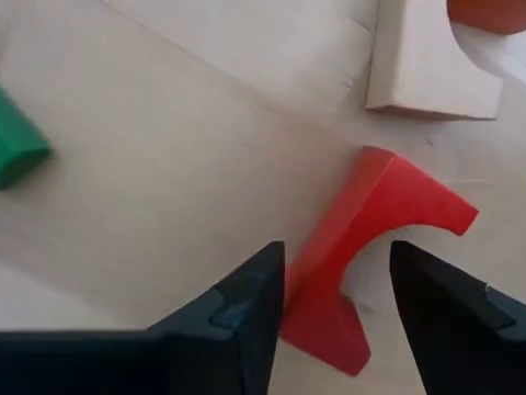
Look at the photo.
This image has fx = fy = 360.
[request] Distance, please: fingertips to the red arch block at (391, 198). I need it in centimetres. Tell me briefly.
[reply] Straight-line range from the fingertips to the red arch block at (391, 198): 2.6 centimeters.
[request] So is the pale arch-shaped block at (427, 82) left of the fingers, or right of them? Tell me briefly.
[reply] Horizontally, the pale arch-shaped block at (427, 82) is offset from the gripper to the right.
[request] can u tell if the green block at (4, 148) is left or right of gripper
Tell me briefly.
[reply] Relative to my fingers, the green block at (4, 148) is on my left.
